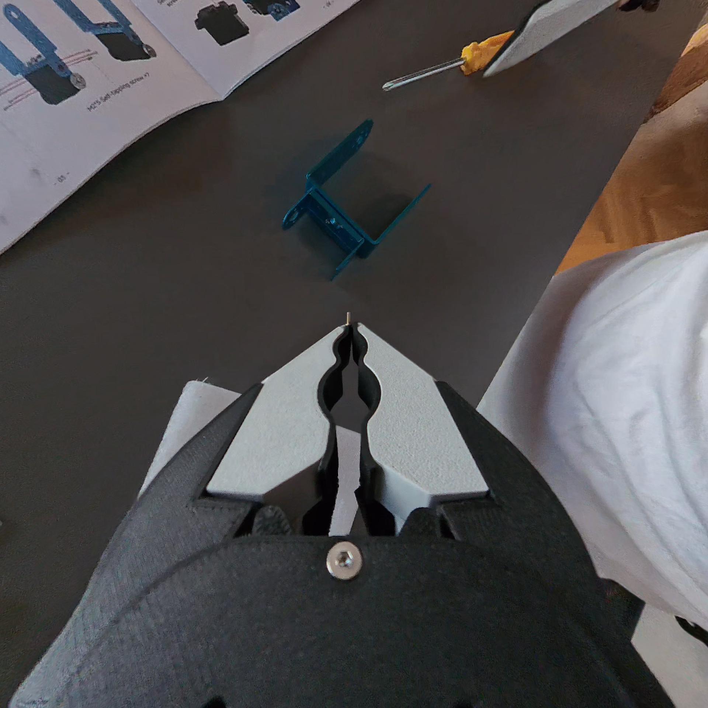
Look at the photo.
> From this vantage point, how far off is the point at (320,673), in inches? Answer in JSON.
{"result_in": 1.5}
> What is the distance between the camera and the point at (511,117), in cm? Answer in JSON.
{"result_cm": 23.6}
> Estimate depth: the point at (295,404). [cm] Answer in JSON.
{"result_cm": 8.8}
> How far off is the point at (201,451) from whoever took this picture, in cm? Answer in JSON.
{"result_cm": 7.4}
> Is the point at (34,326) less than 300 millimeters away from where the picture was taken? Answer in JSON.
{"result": true}
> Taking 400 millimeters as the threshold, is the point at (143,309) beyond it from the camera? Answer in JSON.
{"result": false}
